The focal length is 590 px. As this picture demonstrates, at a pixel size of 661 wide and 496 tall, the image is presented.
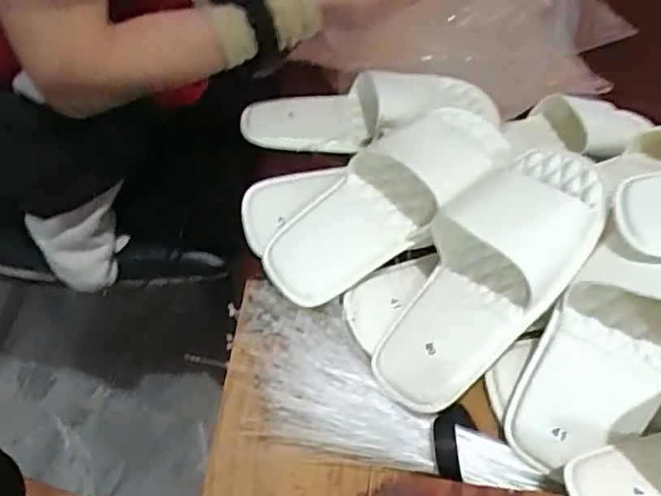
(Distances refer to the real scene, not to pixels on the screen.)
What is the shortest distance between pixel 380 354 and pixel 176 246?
380mm

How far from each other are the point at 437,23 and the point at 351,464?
467 millimetres

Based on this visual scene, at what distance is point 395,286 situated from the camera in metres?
0.49

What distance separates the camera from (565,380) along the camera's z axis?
410 millimetres

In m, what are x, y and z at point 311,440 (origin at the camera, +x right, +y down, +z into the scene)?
(-0.013, 0.136, 0.415)

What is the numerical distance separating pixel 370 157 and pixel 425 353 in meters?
0.17

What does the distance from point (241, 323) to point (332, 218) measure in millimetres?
122

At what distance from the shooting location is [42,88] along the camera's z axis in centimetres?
53.2

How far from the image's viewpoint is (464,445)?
415mm

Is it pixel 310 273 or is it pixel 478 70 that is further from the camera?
pixel 478 70

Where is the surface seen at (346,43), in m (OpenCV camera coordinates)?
(0.019, -0.243, 0.701)

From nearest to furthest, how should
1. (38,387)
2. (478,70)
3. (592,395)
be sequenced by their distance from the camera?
(592,395)
(478,70)
(38,387)

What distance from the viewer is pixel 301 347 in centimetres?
43.9

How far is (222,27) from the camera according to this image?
1.806 ft

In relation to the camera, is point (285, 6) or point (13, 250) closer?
point (285, 6)

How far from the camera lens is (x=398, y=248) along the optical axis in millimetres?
501

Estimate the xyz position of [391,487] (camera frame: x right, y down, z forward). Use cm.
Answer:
(3.7, 14.4, 35.6)

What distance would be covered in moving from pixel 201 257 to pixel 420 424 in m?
0.41

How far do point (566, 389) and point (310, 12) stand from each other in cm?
39.3

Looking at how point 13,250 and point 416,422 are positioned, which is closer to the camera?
point 416,422

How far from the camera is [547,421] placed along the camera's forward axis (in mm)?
407

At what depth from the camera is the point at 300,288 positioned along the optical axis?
48.3cm

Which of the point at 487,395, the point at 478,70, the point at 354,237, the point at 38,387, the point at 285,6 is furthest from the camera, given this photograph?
the point at 38,387
